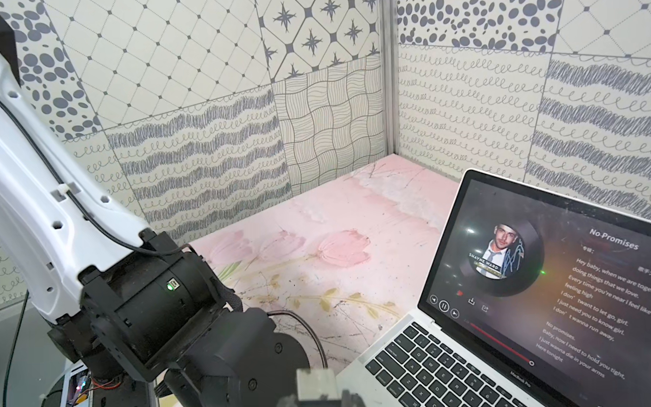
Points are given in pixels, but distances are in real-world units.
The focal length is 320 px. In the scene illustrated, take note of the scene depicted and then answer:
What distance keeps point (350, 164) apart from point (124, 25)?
595 millimetres

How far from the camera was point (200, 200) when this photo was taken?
2.515 feet

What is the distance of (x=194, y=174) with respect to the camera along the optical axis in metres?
0.736

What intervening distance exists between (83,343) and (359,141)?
29.85 inches

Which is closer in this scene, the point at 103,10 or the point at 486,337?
the point at 486,337

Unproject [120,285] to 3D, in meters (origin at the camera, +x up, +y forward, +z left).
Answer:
(-0.056, 0.228, 0.150)

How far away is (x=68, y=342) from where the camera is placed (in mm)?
398

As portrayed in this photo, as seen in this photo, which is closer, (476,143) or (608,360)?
(608,360)

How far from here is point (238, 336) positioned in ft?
0.669

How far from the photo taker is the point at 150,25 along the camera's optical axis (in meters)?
0.603

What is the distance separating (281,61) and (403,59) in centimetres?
31.7

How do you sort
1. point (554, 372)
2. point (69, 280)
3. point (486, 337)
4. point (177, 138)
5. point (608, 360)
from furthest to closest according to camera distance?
point (177, 138)
point (486, 337)
point (554, 372)
point (608, 360)
point (69, 280)

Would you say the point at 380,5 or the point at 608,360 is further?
the point at 380,5

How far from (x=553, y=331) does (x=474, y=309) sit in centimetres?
8.8

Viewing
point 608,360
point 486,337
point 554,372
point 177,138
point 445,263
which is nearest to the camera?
point 608,360

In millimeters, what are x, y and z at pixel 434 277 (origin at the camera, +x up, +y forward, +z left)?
(-103, 473, -160)

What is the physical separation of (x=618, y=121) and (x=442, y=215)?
0.975 ft

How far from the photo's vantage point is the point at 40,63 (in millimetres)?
543

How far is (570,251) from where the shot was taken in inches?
13.95

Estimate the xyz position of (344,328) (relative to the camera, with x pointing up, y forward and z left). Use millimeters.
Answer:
(-179, 483, -29)

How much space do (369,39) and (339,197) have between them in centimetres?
37.7

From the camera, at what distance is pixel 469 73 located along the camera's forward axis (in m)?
0.703

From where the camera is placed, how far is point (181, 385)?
238 millimetres
